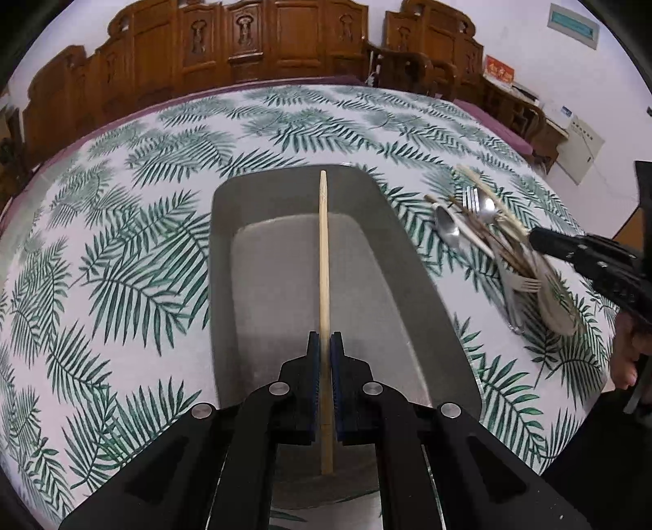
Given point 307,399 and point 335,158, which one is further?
point 335,158

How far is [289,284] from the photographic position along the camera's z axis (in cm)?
18.5

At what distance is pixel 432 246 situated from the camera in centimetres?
22.2

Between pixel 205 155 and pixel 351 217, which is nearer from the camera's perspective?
pixel 351 217

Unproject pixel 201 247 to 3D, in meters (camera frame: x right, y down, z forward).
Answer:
(-0.109, -0.026, 0.200)

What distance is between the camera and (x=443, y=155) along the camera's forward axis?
33.7 centimetres

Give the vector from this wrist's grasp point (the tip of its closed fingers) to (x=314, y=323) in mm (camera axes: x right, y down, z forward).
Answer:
(-7, -3, 39)

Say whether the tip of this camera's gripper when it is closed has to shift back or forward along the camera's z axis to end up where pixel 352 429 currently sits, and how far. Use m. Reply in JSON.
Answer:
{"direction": "back", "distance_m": 0.070}

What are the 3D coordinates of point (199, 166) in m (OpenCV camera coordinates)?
(-0.160, -0.140, 0.268)

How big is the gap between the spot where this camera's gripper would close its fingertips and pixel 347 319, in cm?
4.7

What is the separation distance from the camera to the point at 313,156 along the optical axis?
0.287 m

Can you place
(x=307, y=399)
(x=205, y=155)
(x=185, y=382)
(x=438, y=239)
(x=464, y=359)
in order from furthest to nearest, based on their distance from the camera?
1. (x=205, y=155)
2. (x=438, y=239)
3. (x=185, y=382)
4. (x=464, y=359)
5. (x=307, y=399)

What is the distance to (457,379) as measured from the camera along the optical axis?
0.394 feet

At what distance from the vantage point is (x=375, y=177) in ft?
0.897

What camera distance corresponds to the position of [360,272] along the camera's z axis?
197mm

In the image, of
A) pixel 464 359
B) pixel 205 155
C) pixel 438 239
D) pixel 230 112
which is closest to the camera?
pixel 464 359

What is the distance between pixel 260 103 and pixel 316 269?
1.376 ft

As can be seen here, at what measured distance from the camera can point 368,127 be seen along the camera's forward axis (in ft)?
1.173

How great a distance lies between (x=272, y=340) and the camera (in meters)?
0.161

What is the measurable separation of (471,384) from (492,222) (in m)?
0.230

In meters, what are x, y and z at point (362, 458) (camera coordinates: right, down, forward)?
(0.023, 0.111, 0.123)

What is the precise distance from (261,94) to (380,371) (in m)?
0.578

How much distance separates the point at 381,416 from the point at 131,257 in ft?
0.809

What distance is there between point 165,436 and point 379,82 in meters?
1.207

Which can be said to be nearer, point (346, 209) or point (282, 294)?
point (282, 294)

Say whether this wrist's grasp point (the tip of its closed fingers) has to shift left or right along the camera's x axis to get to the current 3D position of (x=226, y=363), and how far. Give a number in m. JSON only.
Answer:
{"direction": "left", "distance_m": 0.052}

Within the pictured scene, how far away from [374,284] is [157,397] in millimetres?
182
